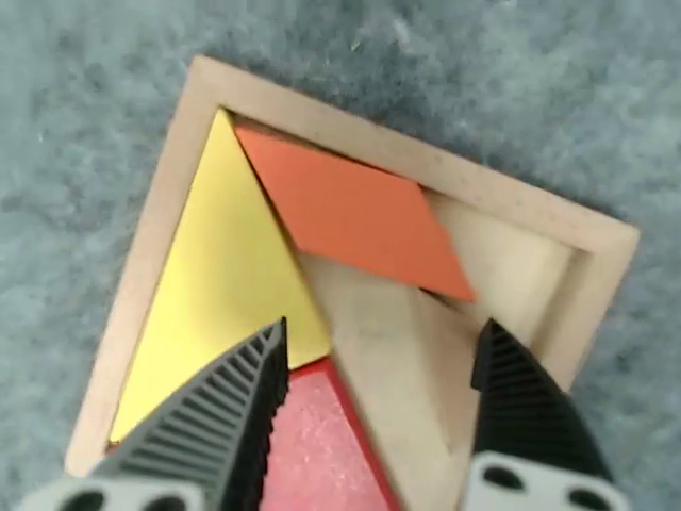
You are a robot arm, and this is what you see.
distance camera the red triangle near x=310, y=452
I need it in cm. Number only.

13.8

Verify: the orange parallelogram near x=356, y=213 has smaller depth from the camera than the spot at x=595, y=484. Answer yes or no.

no

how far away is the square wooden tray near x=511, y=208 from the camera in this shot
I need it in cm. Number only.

12.3

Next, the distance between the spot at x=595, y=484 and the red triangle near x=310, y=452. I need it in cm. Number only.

8.4

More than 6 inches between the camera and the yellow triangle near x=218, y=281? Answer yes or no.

no

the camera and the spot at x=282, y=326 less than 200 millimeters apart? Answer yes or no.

yes

